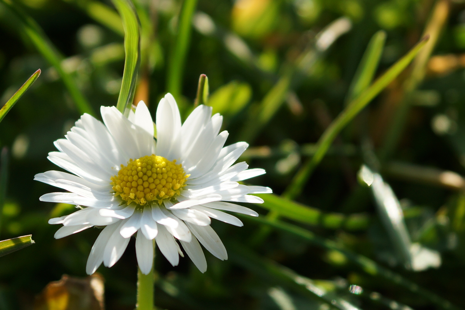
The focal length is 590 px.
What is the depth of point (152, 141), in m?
0.06
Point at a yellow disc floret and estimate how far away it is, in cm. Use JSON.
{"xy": [149, 180], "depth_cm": 5.9}
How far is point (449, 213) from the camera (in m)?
0.08
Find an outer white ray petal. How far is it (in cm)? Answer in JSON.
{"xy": [231, 207], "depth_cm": 5.4}
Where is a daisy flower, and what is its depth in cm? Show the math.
Location: (149, 182)
Edge pixels: (34, 179), (270, 190)
Size in the image = sqrt((270 - 34)^2 + (190 - 179)^2) = 236 px
Real size ≈ 2.4 cm
Depth = focal length * real size / size in the image = 590 * 2.4 / 236 = 6.0 cm
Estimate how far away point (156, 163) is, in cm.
6.1
